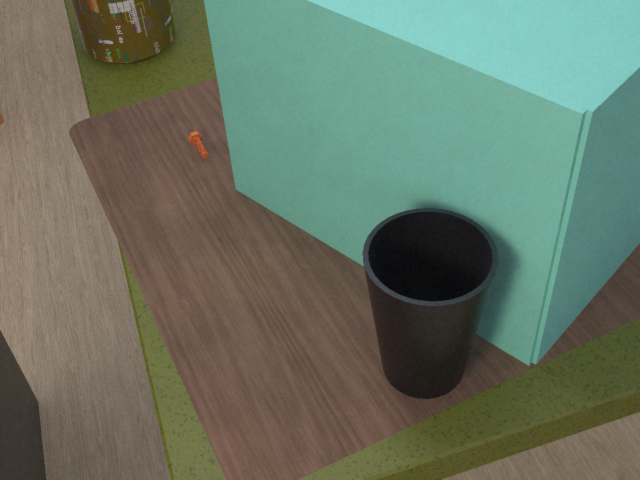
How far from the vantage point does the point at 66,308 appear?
1788mm

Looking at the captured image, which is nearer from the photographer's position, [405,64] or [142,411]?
[405,64]

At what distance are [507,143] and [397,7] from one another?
98 mm

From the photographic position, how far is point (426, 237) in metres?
0.477

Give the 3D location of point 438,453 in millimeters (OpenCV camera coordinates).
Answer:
(67, 121, 470)

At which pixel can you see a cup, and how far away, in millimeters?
[428,272], 494 millimeters

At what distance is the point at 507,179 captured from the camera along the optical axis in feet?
1.405

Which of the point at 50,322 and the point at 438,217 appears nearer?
the point at 438,217

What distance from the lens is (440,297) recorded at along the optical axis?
1.651 feet

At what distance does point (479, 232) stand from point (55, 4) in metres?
2.584

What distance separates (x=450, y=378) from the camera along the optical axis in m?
0.483

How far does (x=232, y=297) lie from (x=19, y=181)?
170.0 cm

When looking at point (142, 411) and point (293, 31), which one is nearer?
point (293, 31)

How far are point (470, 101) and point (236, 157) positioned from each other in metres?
0.237

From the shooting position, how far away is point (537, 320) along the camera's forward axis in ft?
1.566

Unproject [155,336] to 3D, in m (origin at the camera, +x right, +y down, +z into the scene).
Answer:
(-0.108, 0.063, 0.540)

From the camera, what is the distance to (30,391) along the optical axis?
5.166 ft

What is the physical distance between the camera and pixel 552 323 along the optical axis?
19.38 inches
